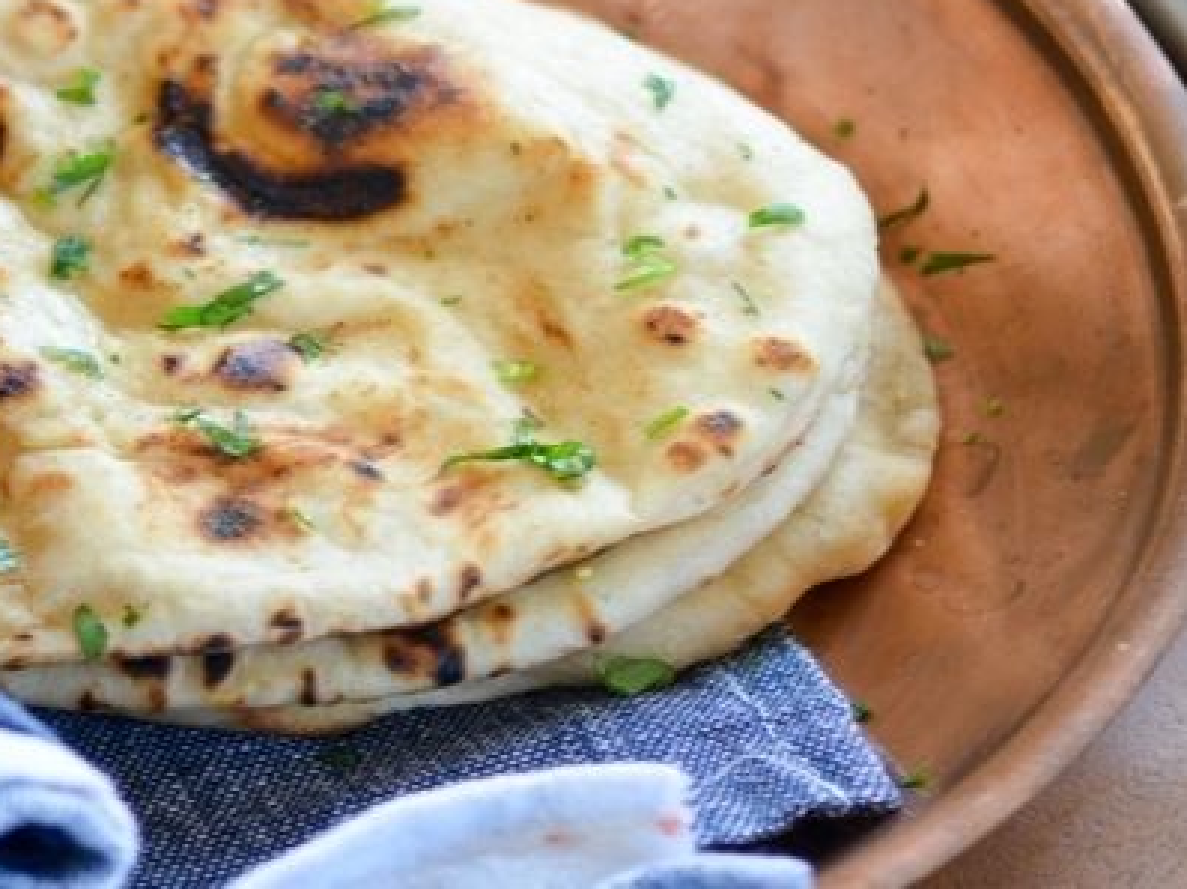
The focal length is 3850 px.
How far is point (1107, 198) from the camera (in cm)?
57.7
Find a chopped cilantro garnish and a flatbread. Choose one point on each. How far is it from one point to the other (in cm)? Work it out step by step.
Chopped cilantro garnish: pixel (535, 454), depth ≈ 51.0 cm
Flatbread: pixel (747, 583), depth ≈ 52.8 cm
Offset in the image plane ≈ 3.5 cm
Depth offset = 52.8 − 51.0 = 1.8 cm
Straight-line distance = √(offset in the image plane² + depth offset²) = √(3.5² + 1.8²) = 3.9 cm
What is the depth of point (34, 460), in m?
0.51
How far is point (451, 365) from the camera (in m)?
0.53
